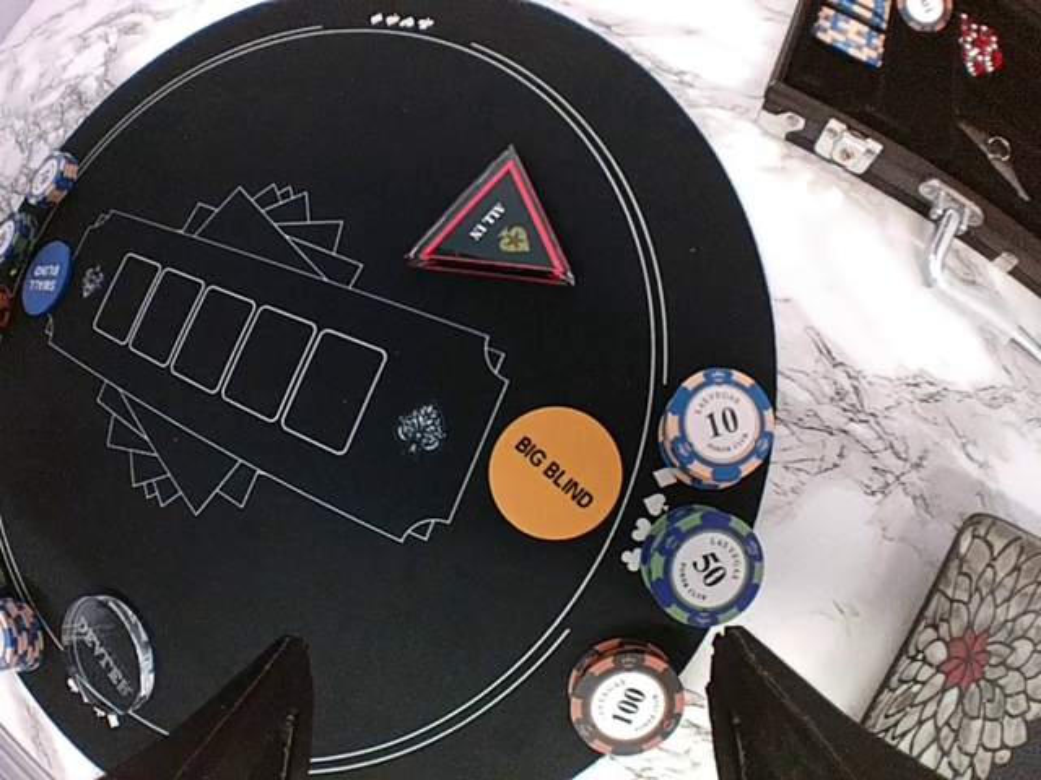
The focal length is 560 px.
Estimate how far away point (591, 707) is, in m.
0.170
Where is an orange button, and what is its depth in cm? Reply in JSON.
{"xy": [555, 470], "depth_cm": 20.3}
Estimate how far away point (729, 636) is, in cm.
8.8
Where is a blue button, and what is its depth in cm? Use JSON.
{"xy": [49, 275], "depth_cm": 25.7}
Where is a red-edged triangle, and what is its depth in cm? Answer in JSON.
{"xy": [496, 231], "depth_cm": 22.5}
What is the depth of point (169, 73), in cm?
28.8
